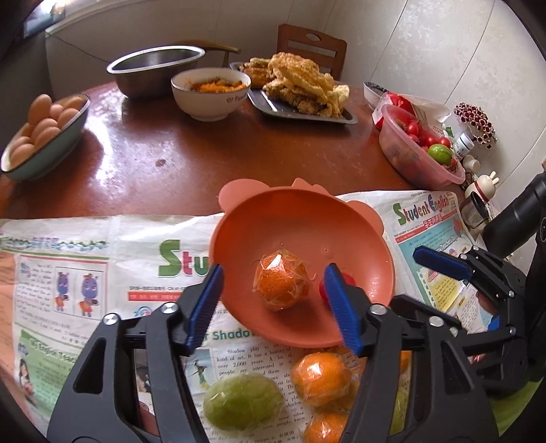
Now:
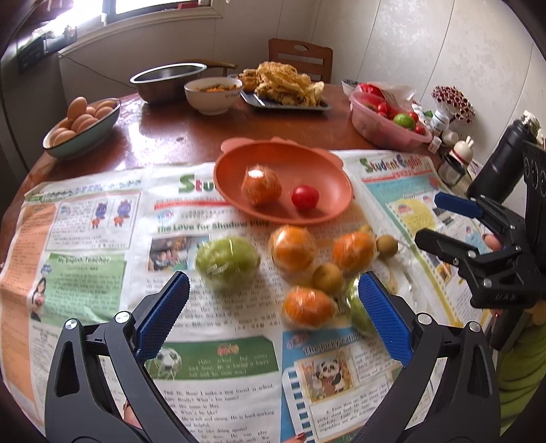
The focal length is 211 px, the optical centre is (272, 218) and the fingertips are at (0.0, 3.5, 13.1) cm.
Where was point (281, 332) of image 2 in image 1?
out of view
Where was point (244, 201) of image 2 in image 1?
[257, 300]
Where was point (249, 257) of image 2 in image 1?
[272, 406]
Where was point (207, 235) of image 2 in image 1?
[207, 351]
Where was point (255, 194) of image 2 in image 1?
[276, 304]
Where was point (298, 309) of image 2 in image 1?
out of view
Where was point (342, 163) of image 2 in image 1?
[381, 224]
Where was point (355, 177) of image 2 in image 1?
[389, 235]
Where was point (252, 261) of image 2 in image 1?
[275, 410]
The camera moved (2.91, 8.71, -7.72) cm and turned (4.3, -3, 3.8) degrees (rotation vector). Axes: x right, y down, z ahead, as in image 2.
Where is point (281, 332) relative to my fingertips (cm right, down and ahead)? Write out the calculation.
Match in image 1: out of view, so can't triangulate
Depth ≈ 15.0 cm
Right of the camera ≈ 0.7 cm
Down from the camera ≈ 9.0 cm
Offset = (right, down, depth) − fingertips = (0.7, 9.0, 15.0) − (0.0, 3.5, 13.1) = (0.7, 5.5, 1.9) cm
Between the fingers? no
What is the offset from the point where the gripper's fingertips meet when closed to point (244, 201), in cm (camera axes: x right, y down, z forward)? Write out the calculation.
Match in image 1: (257, 300)
Lens distortion: small
Corrected for the turn = (257, 300) rotated by (-4.3, 3, -3.8) degrees = (274, 319)
Disparity in y = 319 − 201 = 118 px
Pixels from centre = 319 − 218 = 101 px
Depth = (focal length × move down − pixels from centre × move ahead) / disparity = (211 × 8.71 − 101 × (-7.72)) / 118 = (1837.81 − (-779.72)) / 118 = 2617.53 / 118 = 22.2 cm
Right of the camera = (x − centre x) × depth / focal length = (244 − 272) × 22.2 / 211 = -2.9 cm
Down from the camera = (y − centre y) × depth / focal length = (201 − 218) × 22.2 / 211 = -1.8 cm
Offset = (right, down, depth) − fingertips = (-2.9, -1.8, 22.2) − (0.0, 3.5, 13.1) = (-2.9, -5.3, 9.1) cm
Between the fingers? no
